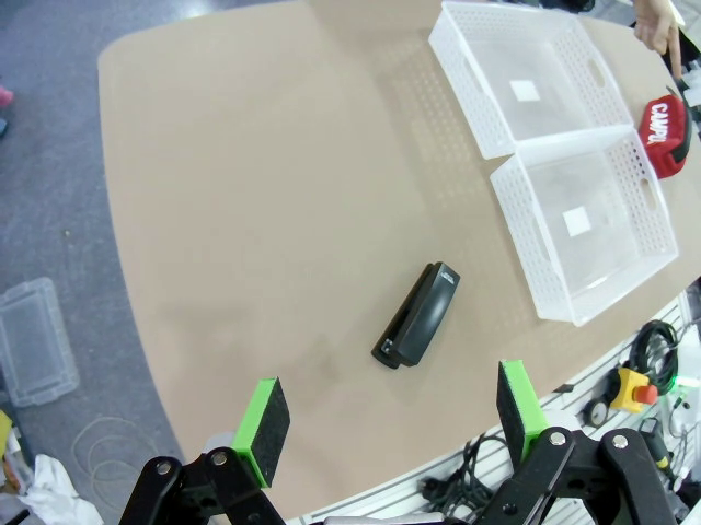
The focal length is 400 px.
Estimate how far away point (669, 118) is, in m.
0.544
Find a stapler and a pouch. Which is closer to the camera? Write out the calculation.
Stapler: pixel (416, 315), depth ≈ 37.8 cm
Pouch: pixel (661, 120), depth ≈ 56.4 cm
Compare the depths: 37.8 < 56.4
Closer to the camera: stapler
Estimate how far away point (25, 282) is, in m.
1.032
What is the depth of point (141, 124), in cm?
37.8
